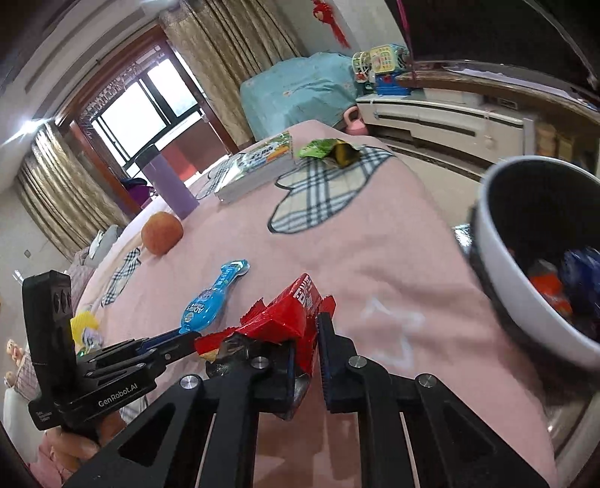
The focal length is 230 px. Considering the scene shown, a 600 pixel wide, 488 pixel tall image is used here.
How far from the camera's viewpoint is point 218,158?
3.453 metres

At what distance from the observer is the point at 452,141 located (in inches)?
33.96

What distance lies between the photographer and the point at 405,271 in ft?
0.512

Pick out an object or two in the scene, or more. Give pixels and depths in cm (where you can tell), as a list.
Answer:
- purple container [173,184]: 44.7 cm
- crumpled red snack wrapper [288,315]: 9.1 cm
- bin [517,285]
- green wrapper [322,146]
- orange ball [161,233]: 39.4 cm

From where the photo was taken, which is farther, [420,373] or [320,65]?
[320,65]

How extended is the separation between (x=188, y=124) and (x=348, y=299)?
4.093 metres

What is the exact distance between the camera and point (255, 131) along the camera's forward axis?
2019mm

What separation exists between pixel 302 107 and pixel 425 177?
93.8 cm

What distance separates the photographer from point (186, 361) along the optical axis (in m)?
0.195

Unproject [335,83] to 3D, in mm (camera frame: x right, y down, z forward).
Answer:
(209, -1213, 1271)

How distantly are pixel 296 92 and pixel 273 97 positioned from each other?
223mm

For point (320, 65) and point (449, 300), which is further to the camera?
point (320, 65)

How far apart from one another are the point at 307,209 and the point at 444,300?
19.1 cm

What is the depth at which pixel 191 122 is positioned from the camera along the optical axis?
300.3cm

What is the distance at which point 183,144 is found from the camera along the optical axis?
10.120ft

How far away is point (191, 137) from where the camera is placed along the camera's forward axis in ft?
10.120

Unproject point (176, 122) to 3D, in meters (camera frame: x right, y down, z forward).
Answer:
(-2.110, -2.230, 2.890)
